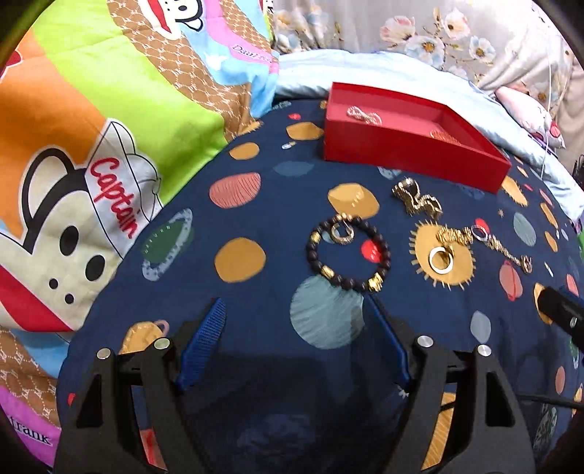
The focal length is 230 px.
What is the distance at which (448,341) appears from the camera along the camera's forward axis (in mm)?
107

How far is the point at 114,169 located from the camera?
14.6cm

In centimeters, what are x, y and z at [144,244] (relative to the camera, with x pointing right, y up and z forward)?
(-12.5, -0.7, 16.1)

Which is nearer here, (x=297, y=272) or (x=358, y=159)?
(x=297, y=272)

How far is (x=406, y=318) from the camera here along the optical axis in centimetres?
12.2

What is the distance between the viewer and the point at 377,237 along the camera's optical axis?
0.522ft

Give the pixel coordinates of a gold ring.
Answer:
[442, 259]

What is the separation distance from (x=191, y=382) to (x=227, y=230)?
0.122 m

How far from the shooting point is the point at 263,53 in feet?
1.449

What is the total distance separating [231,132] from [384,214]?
24.8 cm

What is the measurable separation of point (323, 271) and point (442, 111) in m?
0.430

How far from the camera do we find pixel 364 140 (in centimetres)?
20.3

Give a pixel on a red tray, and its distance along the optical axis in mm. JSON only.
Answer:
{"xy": [409, 151], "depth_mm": 198}

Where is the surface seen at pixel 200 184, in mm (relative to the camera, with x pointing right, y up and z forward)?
(-94, 54, 213)

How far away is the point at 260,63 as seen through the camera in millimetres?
391

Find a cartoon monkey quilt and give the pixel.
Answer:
(91, 146)

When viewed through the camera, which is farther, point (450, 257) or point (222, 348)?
point (450, 257)

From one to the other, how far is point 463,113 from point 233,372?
59.1 centimetres

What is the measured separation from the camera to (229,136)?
29.5 cm

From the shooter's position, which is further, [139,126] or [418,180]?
[418,180]

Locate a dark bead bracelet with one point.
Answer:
[349,252]
